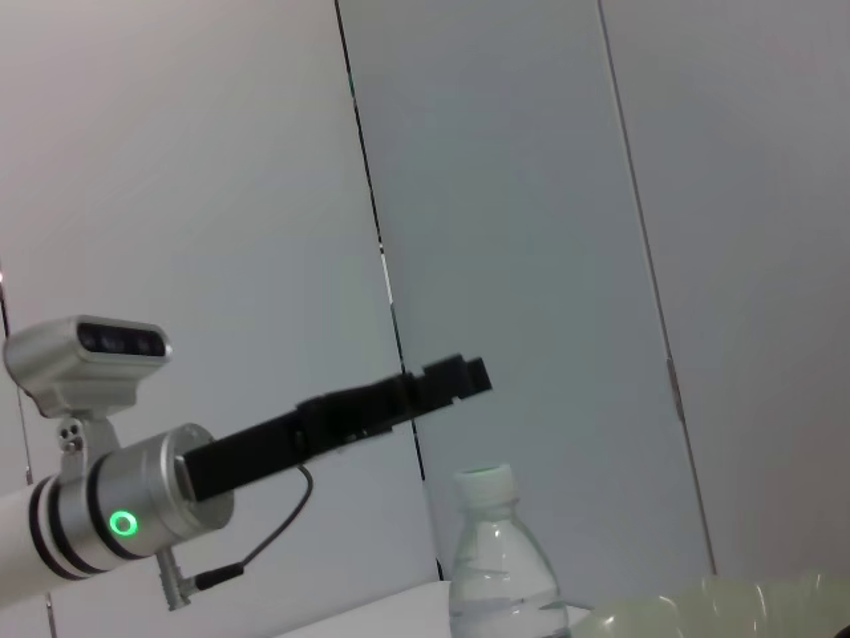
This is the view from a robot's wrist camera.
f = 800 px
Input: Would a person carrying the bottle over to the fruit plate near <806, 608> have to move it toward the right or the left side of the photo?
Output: Right
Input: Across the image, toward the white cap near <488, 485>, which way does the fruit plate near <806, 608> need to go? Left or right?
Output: Left
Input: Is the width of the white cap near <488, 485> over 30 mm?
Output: No
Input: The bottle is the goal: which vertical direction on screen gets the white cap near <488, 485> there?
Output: Down
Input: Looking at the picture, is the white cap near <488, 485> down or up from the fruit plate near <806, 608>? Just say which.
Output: Up
